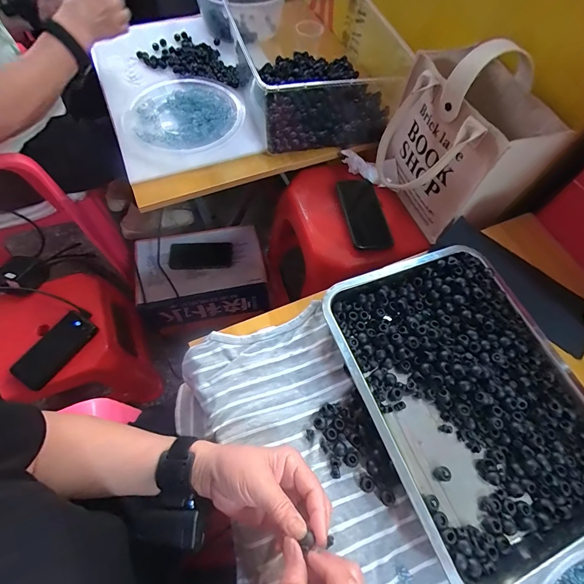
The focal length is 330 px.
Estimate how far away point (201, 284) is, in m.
0.84
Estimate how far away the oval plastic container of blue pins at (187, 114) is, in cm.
66.6
